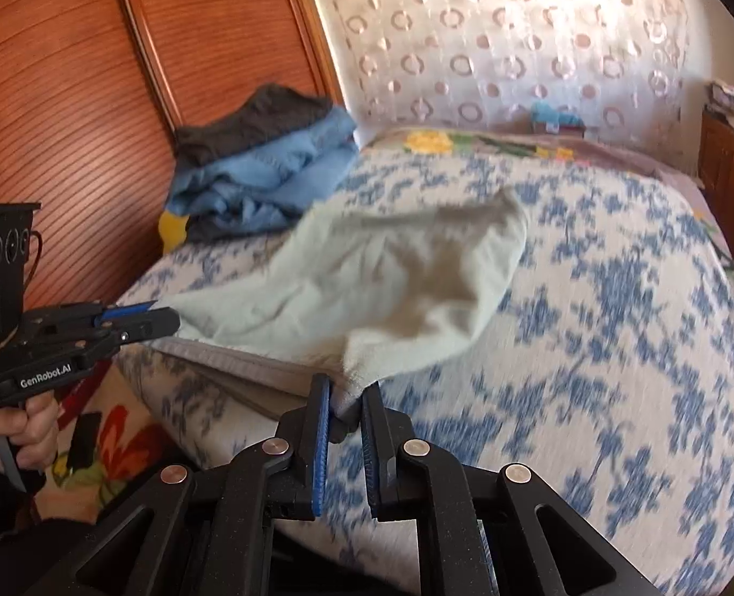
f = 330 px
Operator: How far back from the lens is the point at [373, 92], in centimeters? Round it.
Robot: 199
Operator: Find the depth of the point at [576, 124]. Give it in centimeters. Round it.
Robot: 140
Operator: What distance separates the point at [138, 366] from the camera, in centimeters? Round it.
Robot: 25
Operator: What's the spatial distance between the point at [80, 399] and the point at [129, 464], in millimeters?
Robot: 298
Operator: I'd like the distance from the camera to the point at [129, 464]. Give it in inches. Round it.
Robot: 16
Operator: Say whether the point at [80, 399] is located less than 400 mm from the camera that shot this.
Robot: No
